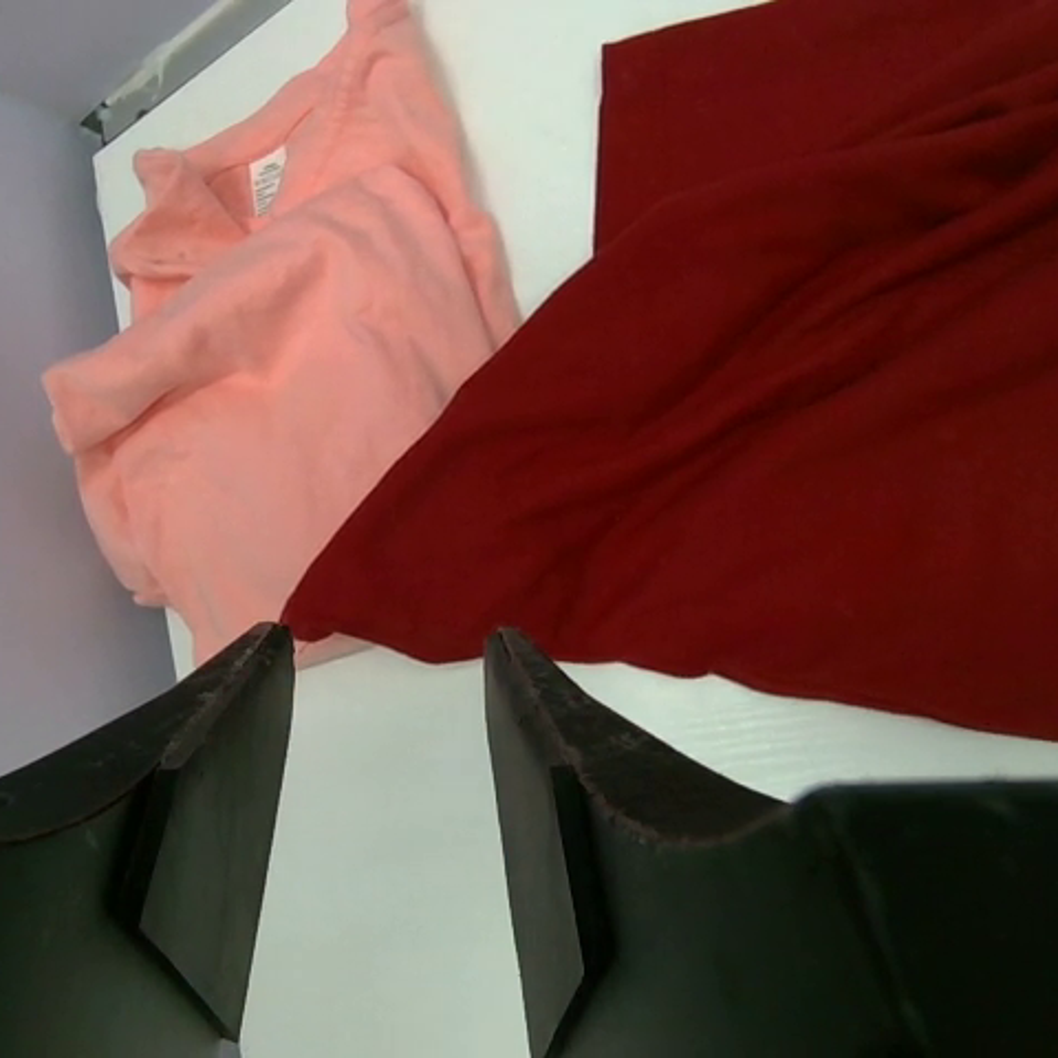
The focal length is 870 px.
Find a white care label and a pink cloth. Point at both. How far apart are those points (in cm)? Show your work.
White care label: pixel (267, 170), depth ≈ 44.5 cm
Pink cloth: pixel (303, 336), depth ≈ 38.6 cm
Difference in the image plane ≈ 10.4 cm
Depth difference = 44.5 - 38.6 = 5.9 cm
Total distance = √(difference in the image plane² + depth difference²) = √(10.4² + 5.9²) = 12.0 cm
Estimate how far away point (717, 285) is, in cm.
30.3
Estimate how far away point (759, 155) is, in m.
0.314
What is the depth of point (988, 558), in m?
0.271
